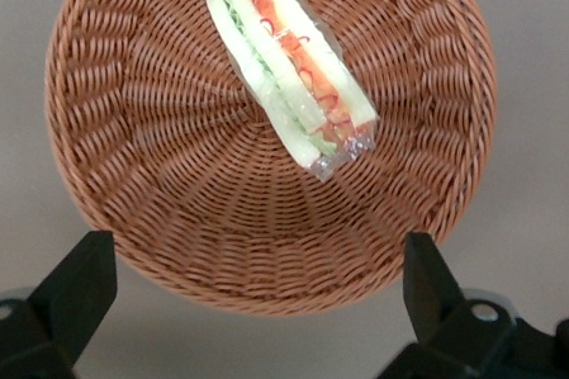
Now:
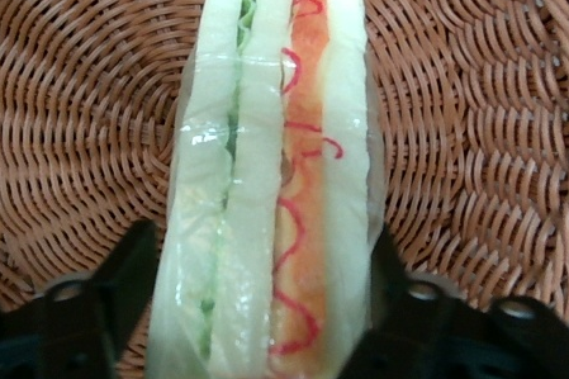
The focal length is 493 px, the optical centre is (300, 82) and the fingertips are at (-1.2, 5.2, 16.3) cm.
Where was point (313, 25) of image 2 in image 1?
[264, 2]
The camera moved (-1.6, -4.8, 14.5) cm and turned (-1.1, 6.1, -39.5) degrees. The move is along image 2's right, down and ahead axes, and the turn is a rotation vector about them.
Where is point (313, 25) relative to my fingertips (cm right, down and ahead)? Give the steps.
Match in image 1: (264, 2)
Lens distortion: small
With the camera's turn undone = (264, 2) rotated by (1.1, -6.1, 39.5) degrees = (278, -30)
Disparity in y = -30 - 25 = -55 px
Pixels from centre = -30 - 82 = -112 px
Depth = (focal length * move down - pixels from centre * move ahead) / disparity = (493 * (-4.8) - (-112) * 14.5) / (-55) = (-2366.4 - (-1624)) / (-55) = -742.4 / (-55) = 13.5 cm
Right of the camera = (x - centre x) * depth / focal length = (313 - 300) * 13.5 / 493 = 0.4 cm
Down from the camera = (y - centre y) * depth / focal length = (25 - 82) * 13.5 / 493 = -1.6 cm
Offset = (right, down, depth) - fingertips = (0.4, -1.6, 13.5) - (-1.2, 5.2, 16.3) = (1.6, -6.8, -2.8) cm
Would the fingertips close on that exact spot? no
